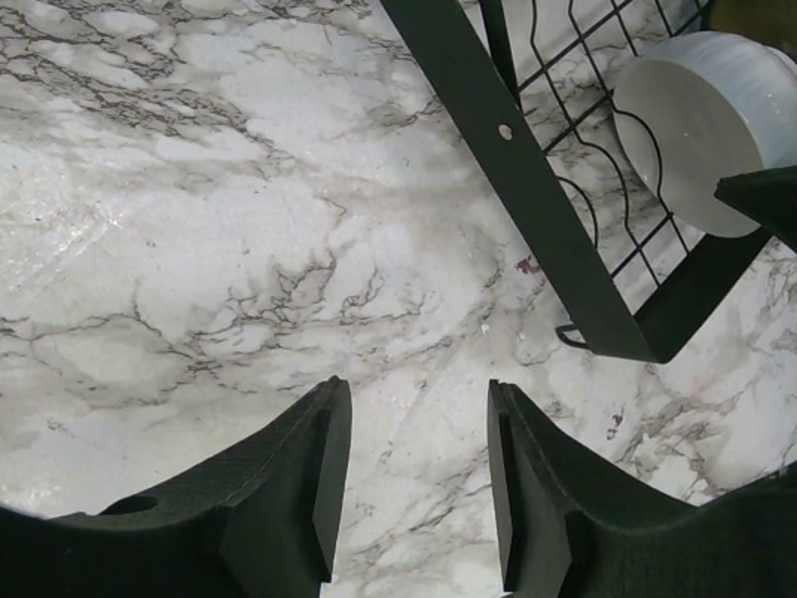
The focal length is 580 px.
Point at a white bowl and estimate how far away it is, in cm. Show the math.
Position in the image: (723, 100)
Endpoints: (634, 63), (774, 167)
Apparent size = √((774 - 634)² + (167 - 63)²) = 174 px
Real size ≈ 9.6 cm
Depth = focal length × real size / apparent size = 580 × 9.6 / 174 = 32.0 cm
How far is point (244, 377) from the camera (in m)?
0.285
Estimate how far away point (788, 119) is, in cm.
28.2
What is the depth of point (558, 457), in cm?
9.3
